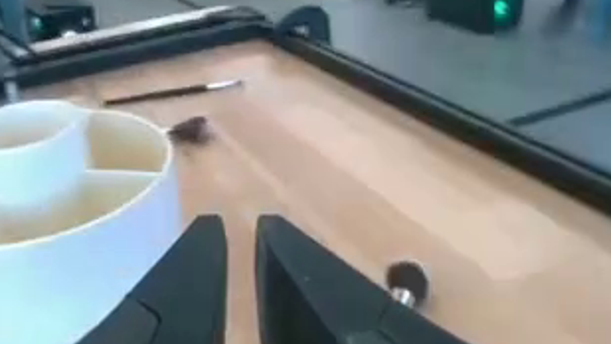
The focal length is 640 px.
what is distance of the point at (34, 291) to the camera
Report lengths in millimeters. 275 mm
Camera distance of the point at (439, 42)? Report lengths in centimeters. 308.9 cm
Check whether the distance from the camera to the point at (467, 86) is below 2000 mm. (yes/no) no
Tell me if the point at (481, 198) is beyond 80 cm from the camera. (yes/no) no
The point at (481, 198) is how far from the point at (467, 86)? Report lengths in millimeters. 2329 mm
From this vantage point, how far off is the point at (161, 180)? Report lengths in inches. 12.3 in
